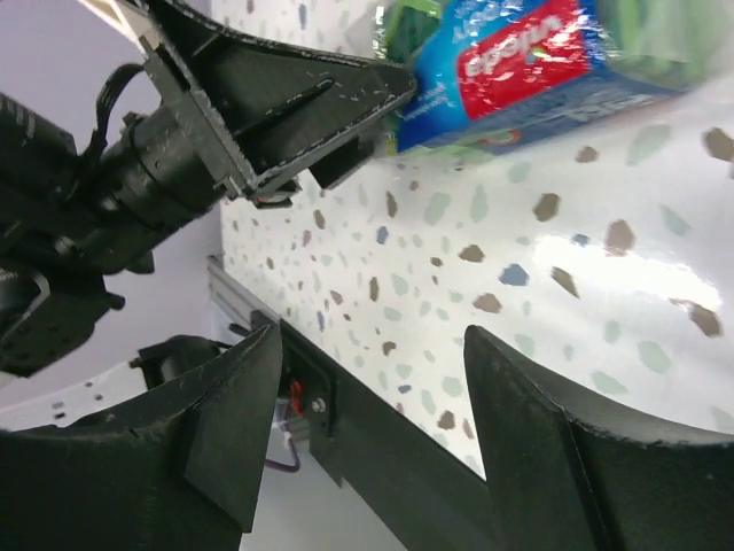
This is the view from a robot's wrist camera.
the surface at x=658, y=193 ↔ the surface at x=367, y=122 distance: 12 cm
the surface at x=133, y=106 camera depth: 59 cm
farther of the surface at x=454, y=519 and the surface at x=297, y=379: The surface at x=297, y=379
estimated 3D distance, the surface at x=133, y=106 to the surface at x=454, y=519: 61 cm
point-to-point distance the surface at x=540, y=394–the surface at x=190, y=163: 19 cm
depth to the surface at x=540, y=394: 9 cm
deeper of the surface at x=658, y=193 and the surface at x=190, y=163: The surface at x=190, y=163
